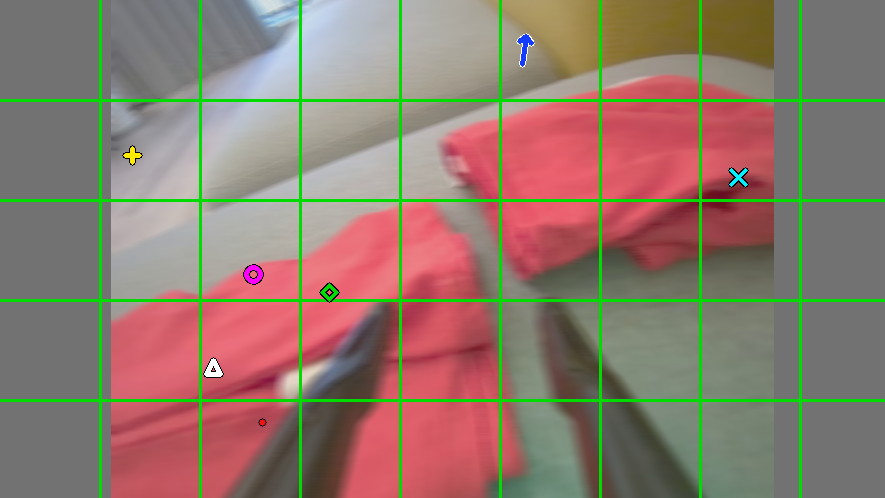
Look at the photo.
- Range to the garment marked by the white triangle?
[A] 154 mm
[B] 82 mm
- A
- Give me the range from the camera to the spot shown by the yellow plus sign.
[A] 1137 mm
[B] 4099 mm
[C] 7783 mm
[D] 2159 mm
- D
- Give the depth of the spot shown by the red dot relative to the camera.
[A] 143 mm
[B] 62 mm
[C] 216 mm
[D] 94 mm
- A
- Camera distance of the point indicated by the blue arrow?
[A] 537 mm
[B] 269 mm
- A
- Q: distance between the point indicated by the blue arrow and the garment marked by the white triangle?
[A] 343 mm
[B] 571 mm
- B
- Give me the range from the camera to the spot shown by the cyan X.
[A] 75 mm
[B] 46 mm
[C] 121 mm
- C
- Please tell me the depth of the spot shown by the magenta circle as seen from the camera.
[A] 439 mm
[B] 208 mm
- B
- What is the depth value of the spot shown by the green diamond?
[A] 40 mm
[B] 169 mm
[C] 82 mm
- B
